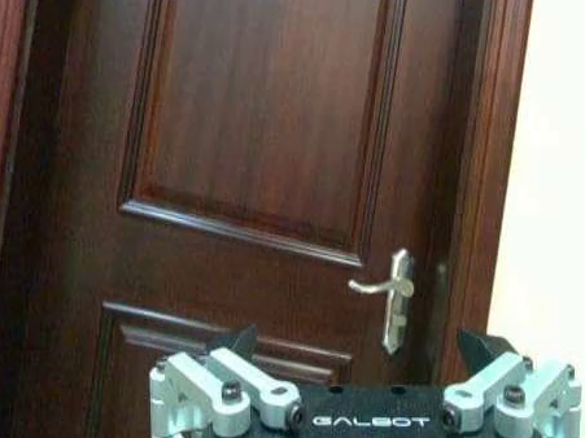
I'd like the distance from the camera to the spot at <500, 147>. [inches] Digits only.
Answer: 25.8
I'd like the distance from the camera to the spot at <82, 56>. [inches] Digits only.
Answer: 29.0
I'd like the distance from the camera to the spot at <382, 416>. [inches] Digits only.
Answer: 5.4
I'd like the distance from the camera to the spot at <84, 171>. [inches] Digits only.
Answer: 29.4
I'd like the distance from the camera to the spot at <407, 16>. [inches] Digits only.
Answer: 30.0
